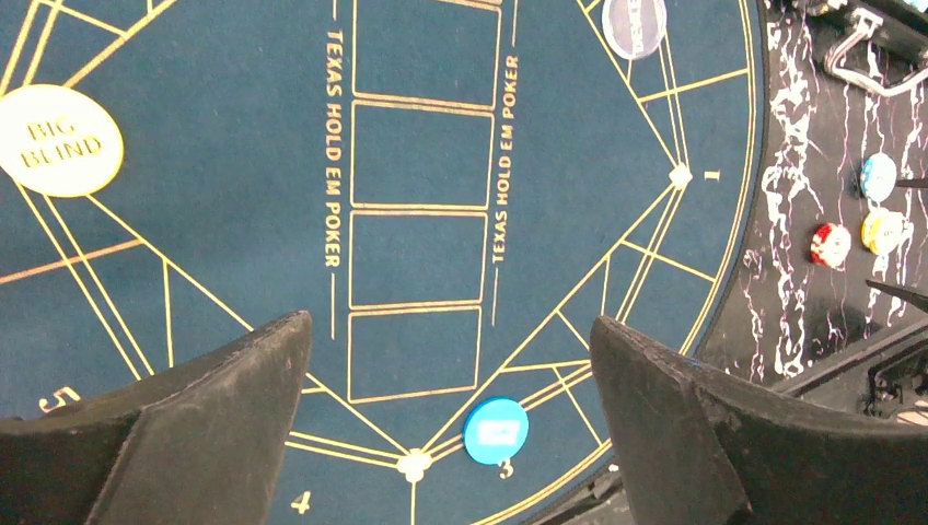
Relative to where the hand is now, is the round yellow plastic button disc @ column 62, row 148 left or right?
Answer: That's left.
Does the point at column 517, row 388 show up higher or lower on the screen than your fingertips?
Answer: The point at column 517, row 388 is lower in the photo.
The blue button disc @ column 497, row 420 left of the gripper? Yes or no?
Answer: No
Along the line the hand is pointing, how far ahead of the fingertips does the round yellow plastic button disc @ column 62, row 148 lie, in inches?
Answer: 4.0 inches.
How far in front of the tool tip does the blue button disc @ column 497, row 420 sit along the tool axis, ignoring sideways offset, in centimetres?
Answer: 5.1 centimetres or so.
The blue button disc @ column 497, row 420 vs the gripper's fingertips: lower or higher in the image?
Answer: In the image, the blue button disc @ column 497, row 420 appears lower than the gripper's fingertips.
